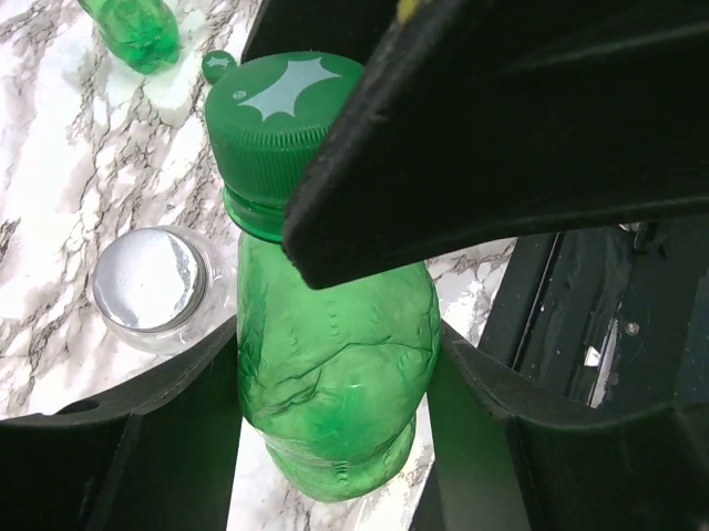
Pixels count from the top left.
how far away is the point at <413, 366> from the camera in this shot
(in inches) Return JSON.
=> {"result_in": 4.3}
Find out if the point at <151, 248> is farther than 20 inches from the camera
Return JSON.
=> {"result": false}
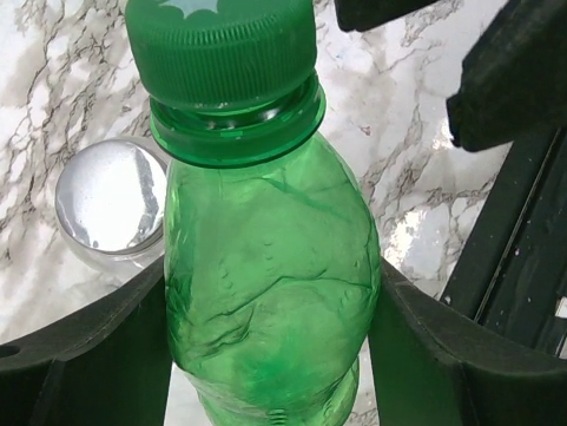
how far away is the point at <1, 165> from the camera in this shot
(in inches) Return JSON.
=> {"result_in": 13.2}
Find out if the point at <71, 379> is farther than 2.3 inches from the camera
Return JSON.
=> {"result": true}
